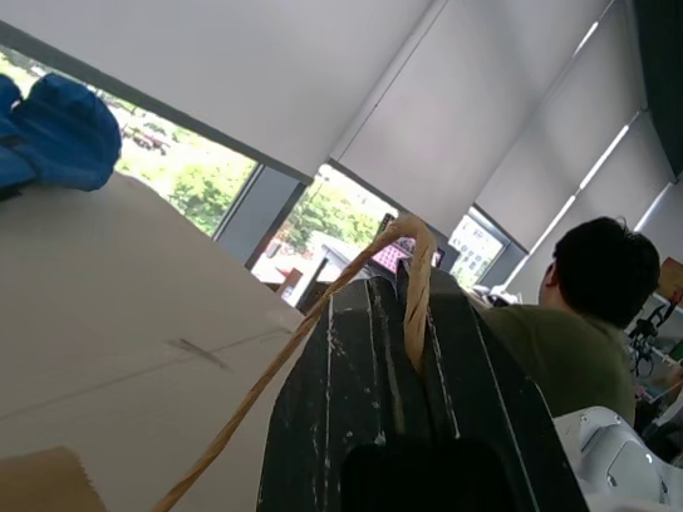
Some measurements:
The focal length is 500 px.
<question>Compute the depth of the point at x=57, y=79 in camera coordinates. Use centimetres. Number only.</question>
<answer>58.9</answer>
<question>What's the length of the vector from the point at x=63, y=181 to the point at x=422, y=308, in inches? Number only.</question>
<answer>23.2</answer>
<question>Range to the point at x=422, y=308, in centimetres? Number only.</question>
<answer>7.1</answer>
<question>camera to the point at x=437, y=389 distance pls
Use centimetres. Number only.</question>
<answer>6.1</answer>
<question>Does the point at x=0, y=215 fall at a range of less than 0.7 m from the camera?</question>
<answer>yes</answer>
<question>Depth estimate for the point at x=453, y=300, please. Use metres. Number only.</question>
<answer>0.073</answer>
